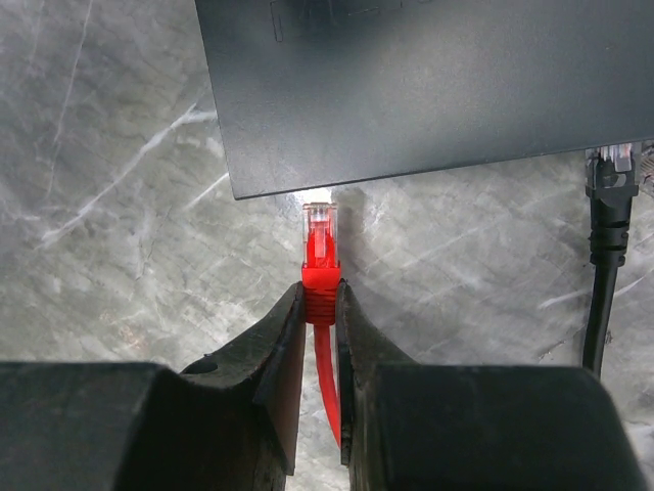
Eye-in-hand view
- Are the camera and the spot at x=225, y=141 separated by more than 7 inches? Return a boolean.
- false
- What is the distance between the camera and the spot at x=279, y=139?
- 0.125 metres from the camera.
